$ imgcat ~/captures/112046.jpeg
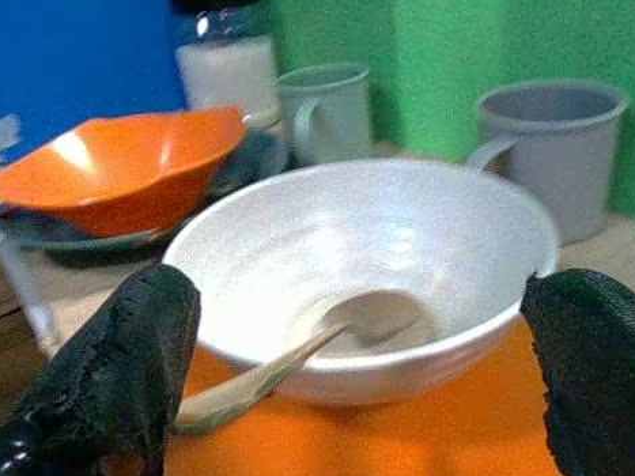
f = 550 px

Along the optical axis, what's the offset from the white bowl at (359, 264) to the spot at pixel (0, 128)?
29.0 centimetres.
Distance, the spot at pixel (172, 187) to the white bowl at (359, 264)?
14.0 centimetres.
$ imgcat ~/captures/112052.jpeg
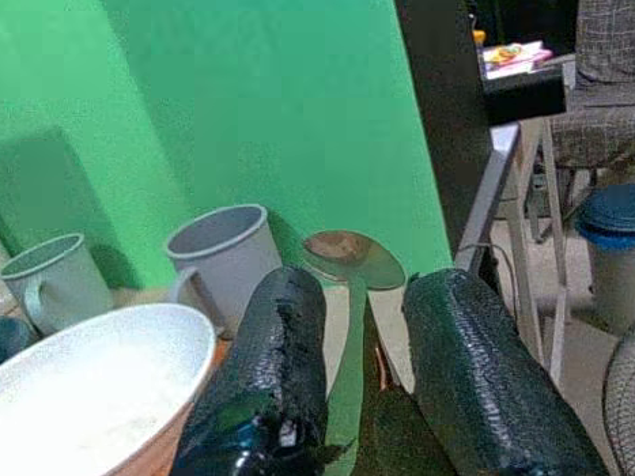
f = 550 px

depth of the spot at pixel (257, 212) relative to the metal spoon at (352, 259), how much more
28.7 centimetres.
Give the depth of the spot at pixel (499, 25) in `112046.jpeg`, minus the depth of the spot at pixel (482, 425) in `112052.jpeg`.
31.0 centimetres.
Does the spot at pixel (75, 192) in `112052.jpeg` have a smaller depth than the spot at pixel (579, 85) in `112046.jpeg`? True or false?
False.
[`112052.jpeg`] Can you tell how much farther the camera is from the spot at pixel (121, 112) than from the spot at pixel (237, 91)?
6.5 centimetres.
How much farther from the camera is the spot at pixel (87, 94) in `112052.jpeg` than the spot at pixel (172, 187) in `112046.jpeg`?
12.2 centimetres.
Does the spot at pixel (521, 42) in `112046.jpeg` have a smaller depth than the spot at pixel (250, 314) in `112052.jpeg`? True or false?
False.
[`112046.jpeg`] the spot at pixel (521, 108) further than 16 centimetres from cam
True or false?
True.
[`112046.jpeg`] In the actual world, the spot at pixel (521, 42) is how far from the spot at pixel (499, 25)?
2.1 centimetres.
